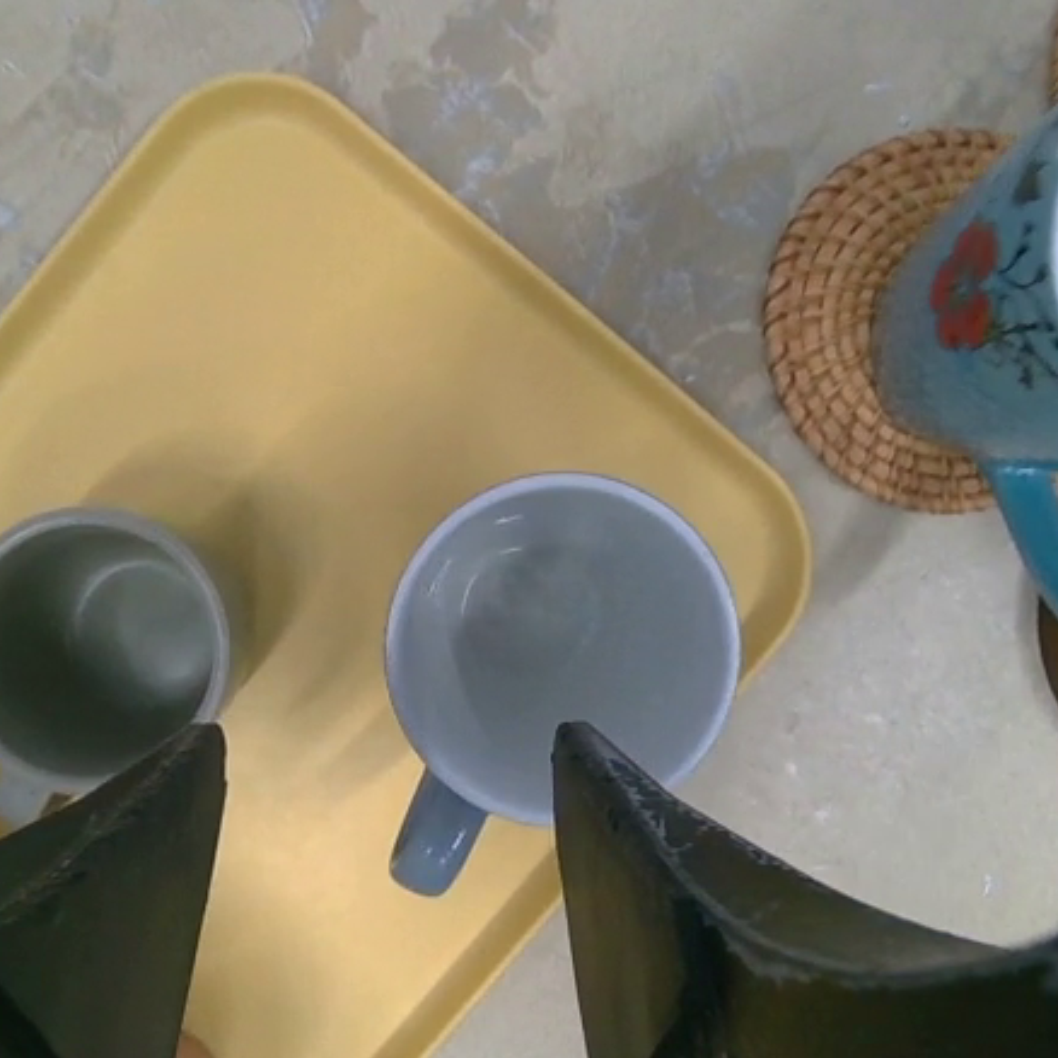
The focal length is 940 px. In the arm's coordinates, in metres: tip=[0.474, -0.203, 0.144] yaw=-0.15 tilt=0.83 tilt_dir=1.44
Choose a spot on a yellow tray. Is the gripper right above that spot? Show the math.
Yellow tray: at (274, 351)
Going straight down, the gripper lands at: (398, 717)
Error right in the image ≈ -0.040 m
Error up in the image ≈ 0.091 m
Image right, in the arm's axes = (cos(yaw), sin(yaw)) = (cos(-0.15), sin(-0.15)) = (0.989, -0.149)
Image up, in the arm's axes = (-sin(yaw), cos(yaw)) = (0.149, 0.989)
Move = error right × image right + error up × image up = -0.040 × (0.989, -0.149) + 0.091 × (0.149, 0.989) = (-0.026, 0.096) m
New position = tip + move = (0.474, -0.203) + (-0.026, 0.096) = (0.448, -0.107) m
Distance to move = √((-0.026)² + 0.096²) = 0.099 m
Lined up (within 0.02 m)? 0.099 ≥ 0.02, so no
